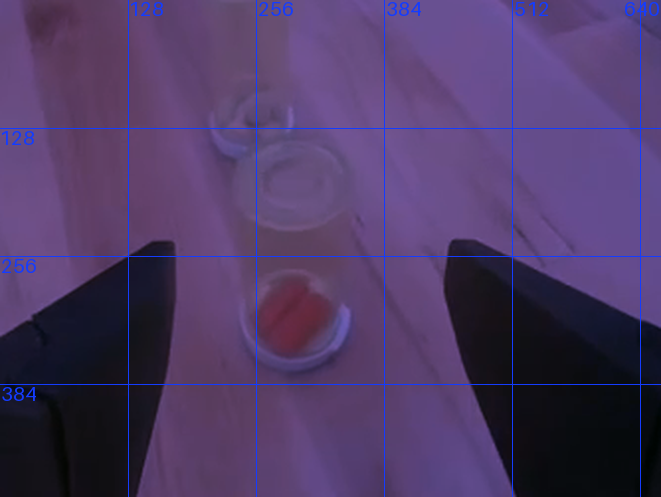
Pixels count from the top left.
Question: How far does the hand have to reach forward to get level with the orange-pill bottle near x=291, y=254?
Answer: 15 mm

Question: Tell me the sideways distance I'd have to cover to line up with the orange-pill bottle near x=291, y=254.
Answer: Left by 3 mm

